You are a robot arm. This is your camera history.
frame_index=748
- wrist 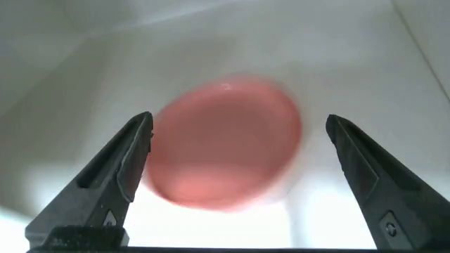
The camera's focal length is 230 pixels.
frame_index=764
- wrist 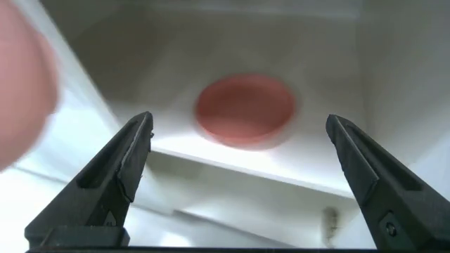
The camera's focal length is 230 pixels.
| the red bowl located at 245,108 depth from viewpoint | 404 mm |
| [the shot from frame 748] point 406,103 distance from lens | 238 mm |
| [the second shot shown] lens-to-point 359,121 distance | 396 mm |
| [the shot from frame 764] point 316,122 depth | 407 mm |
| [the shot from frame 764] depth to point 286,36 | 600 mm |
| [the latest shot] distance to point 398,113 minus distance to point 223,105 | -156 mm |
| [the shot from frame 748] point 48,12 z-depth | 584 mm |
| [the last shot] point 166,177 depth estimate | 674 mm |
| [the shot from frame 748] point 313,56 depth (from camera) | 336 mm |
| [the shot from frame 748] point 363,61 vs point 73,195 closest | point 73,195 |
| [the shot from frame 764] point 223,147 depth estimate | 383 mm |
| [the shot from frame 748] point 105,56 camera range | 556 mm |
